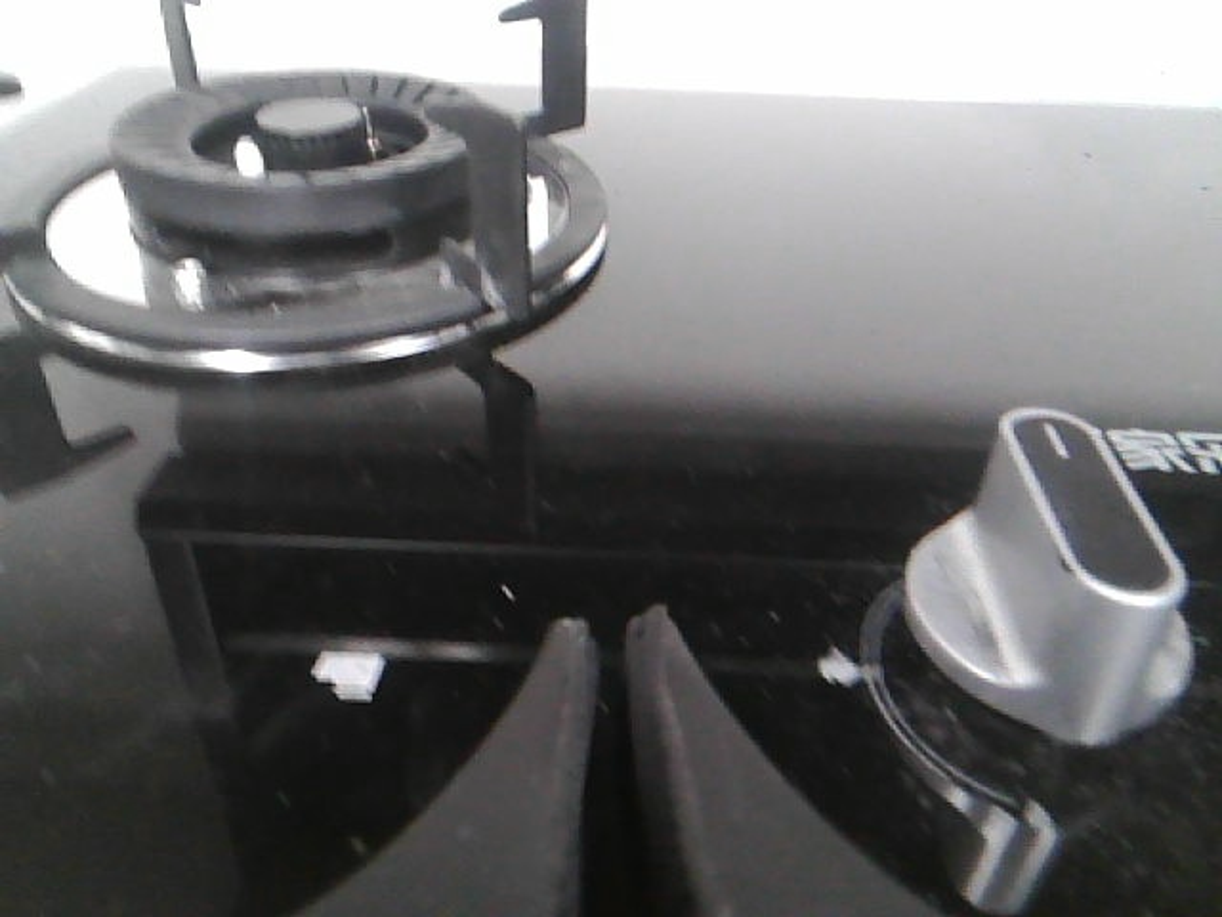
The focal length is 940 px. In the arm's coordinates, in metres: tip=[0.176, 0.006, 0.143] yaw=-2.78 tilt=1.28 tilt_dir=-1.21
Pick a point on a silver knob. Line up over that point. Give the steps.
Silver knob: at (1045, 593)
Spot straight below the gripper: (595, 848)
Error right in the picture ≈ 0.064 m
Error up in the picture ≈ 0.022 m
Picture right, in the arm's axes = (cos(yaw), sin(yaw)) = (cos(-2.78), sin(-2.78)) = (-0.935, -0.354)
Picture up, in the arm's axes = (-sin(yaw), cos(yaw)) = (0.354, -0.935)
Move = error right · picture right + error up · picture up = 0.064 · (-0.935, -0.354) + 0.022 · (0.354, -0.935) = (-0.052, -0.043) m
Goal = tip + move = (0.176, 0.006) + (-0.052, -0.043) = (0.124, -0.037) m
Length of the move = √((-0.052)² + (-0.043)²) = 0.067 m
Already lined up (within 0.02 m)? 0.067 ≥ 0.02, so no
